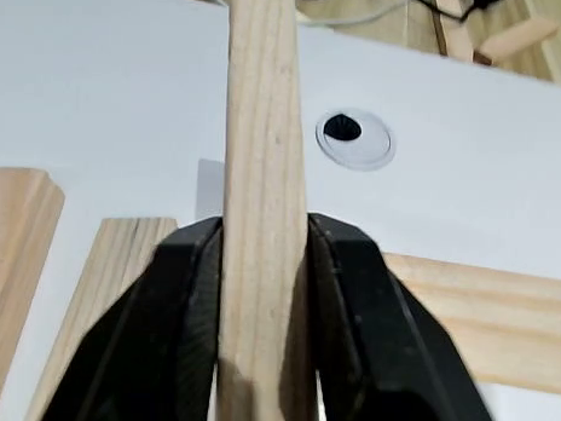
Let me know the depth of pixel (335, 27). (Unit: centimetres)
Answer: 35.9 cm
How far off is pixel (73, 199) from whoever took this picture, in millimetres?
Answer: 207 mm
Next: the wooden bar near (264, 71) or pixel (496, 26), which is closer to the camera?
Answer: The wooden bar near (264, 71)
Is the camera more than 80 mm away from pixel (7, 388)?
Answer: Yes
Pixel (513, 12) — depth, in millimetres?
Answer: 421 mm
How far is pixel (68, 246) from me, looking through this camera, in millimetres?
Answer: 192 mm
